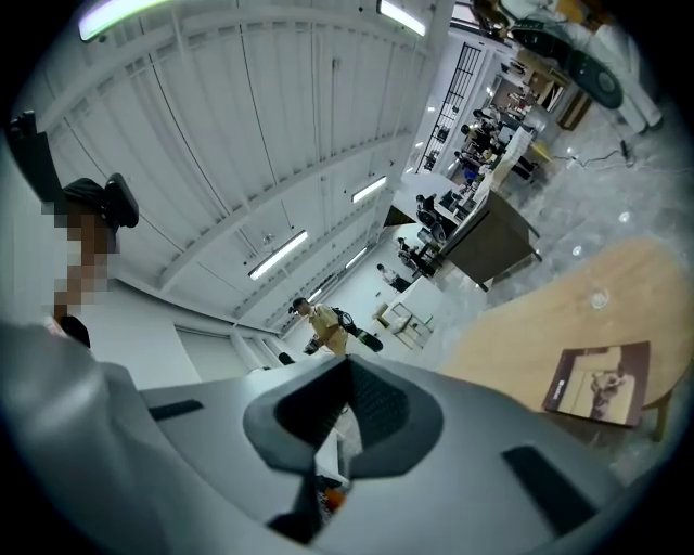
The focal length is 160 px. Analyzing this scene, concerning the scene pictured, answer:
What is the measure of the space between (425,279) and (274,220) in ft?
9.057

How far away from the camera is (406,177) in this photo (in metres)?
4.146

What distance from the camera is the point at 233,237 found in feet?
5.933

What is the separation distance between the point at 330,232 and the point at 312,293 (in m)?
1.771

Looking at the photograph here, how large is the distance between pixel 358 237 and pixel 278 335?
371.5 centimetres

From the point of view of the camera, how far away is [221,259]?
184.6 cm

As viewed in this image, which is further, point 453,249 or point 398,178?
point 398,178

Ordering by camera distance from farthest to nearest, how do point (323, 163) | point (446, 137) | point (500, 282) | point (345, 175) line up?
point (446, 137) → point (345, 175) → point (323, 163) → point (500, 282)

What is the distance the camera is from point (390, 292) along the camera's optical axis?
14.561 ft

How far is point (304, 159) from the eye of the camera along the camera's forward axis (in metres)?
1.835

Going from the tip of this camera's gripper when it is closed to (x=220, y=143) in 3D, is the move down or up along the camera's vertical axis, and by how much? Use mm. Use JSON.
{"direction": "up", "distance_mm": 1203}

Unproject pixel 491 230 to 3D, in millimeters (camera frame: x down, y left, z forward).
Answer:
(-379, -1222, 1127)

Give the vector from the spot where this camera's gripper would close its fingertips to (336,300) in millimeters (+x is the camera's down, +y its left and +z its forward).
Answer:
(715, 369, 4587)

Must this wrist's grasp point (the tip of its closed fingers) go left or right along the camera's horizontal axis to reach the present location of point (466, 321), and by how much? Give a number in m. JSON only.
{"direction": "right", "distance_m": 1.283}

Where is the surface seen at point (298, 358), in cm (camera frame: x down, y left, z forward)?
(232.1, 140.6, 413.5)

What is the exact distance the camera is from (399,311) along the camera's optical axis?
2405 millimetres

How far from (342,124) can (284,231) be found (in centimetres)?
183.3

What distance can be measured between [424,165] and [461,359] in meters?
5.188

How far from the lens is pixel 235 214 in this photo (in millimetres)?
1556

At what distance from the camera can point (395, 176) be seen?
3.884 metres

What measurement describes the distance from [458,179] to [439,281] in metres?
3.170

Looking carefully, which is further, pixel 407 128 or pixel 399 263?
pixel 399 263

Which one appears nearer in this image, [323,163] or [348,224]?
[323,163]

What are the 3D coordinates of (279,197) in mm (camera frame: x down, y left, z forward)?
(-920, 846, 1778)

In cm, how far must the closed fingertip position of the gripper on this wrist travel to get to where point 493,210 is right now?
160.0

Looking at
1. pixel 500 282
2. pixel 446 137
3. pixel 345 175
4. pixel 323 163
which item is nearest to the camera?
pixel 500 282

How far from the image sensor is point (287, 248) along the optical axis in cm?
240.3
